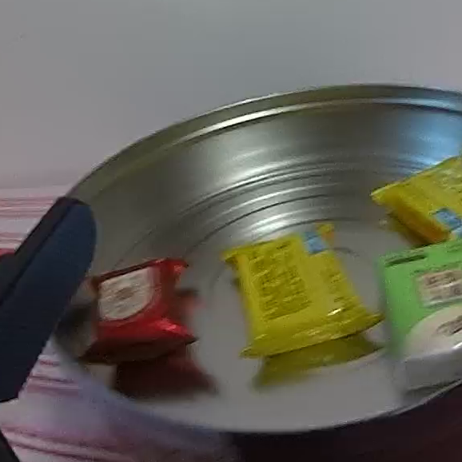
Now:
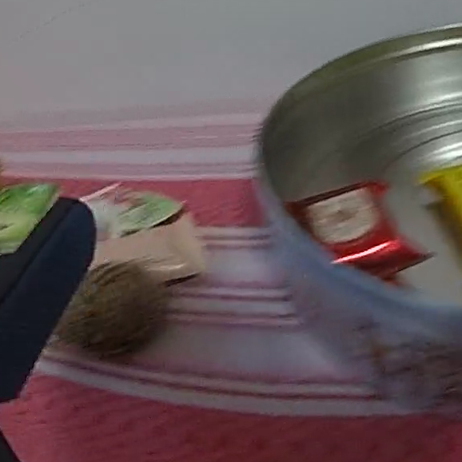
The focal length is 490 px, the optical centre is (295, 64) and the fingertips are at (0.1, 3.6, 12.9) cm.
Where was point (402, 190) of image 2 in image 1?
[206, 266]
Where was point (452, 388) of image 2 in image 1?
out of view
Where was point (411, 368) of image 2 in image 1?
[141, 446]
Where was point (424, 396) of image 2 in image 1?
out of view
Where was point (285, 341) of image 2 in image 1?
[72, 405]
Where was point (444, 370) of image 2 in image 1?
[157, 455]
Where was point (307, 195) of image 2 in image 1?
[108, 271]
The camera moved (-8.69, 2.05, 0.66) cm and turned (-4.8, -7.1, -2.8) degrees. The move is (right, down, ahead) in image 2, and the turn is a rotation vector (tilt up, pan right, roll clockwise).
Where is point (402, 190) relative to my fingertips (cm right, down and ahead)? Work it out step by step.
Match in image 1: (206, 266)
Lens distortion: too large to triangulate
Estimated depth ~ 28.3 cm
Right of the camera ~ 6.5 cm
Down from the camera ~ 7.6 cm
Offset = (right, down, depth) - fingertips = (6.5, 7.6, 28.3) - (0.1, 3.6, 12.9) = (6.4, 4.0, 15.4) cm
Is that point where the fingertips would close? no
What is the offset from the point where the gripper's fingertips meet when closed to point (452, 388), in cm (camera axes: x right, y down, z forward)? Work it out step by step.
Match in image 1: out of view, so can't triangulate
Estimated depth ~ 13.9 cm
Right of the camera ~ 5.6 cm
Down from the camera ~ 11.5 cm
Offset = (right, down, depth) - fingertips = (5.6, 11.5, 13.9) - (0.1, 3.6, 12.9) = (5.5, 7.9, 1.0) cm
Is that point where the fingertips would close? no
